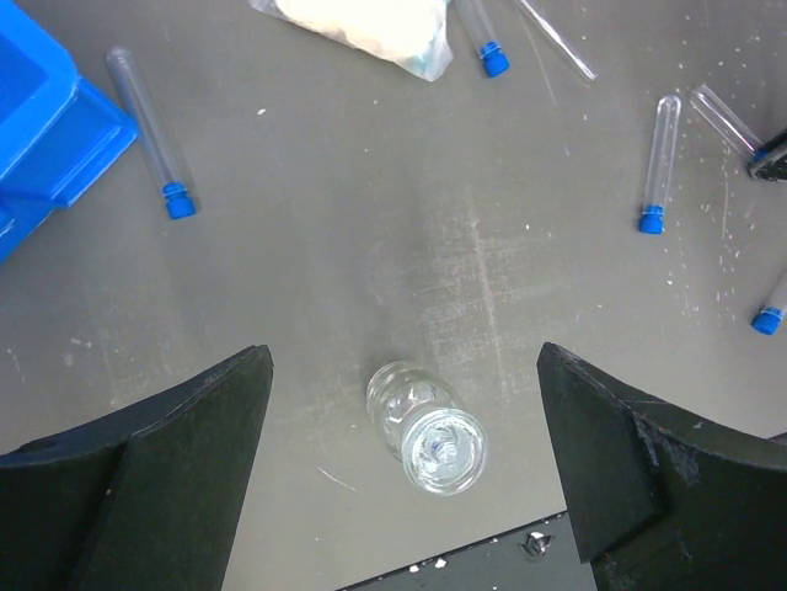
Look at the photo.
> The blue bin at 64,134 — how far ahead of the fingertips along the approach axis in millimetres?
around 93 mm
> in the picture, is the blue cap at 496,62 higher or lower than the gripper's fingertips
higher
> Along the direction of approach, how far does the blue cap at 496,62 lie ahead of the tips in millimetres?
around 198 mm
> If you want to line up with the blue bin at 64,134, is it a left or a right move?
left
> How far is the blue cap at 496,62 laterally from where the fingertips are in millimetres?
52 mm to the right
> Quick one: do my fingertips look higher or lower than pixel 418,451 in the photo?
higher
